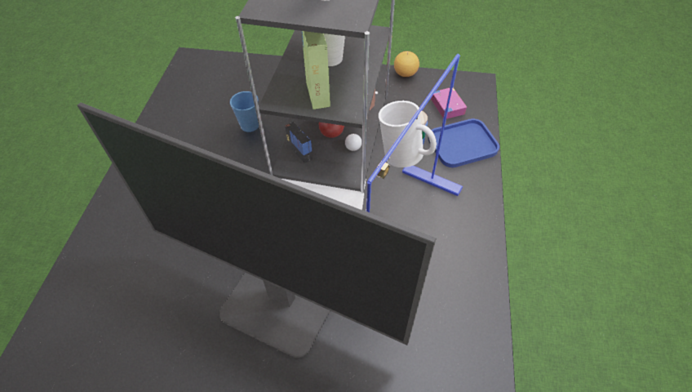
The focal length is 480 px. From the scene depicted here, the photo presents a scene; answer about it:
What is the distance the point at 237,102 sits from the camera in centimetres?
136.3

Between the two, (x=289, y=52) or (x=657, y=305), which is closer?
(x=289, y=52)

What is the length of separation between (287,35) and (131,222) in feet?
6.140

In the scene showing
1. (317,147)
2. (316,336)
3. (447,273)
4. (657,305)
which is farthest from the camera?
(657,305)

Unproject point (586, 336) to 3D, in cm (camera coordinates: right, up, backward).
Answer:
(85.0, -49.5, -169.4)

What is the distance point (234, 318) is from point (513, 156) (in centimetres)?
160.6

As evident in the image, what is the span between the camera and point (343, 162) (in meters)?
1.297

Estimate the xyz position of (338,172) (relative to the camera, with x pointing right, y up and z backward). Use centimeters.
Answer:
(-2.1, 6.2, -127.7)

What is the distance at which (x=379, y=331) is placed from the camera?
898 millimetres

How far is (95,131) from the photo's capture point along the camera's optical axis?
0.795 metres

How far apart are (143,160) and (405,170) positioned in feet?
2.277

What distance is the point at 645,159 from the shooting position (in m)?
2.181

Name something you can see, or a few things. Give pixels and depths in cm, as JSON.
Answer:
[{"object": "cup", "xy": [245, 116], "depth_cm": 132.9}, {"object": "box", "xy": [299, 142], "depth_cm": 125.0}, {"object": "tray", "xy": [465, 143], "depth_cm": 135.0}, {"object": "ball", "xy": [352, 142], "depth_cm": 128.9}]

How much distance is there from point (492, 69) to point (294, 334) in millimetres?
2047

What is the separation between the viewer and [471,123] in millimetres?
1396

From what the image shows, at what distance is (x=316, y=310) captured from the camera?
1.046m

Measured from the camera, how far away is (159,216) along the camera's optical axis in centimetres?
95.9

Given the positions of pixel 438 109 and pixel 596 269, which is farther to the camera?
pixel 596 269
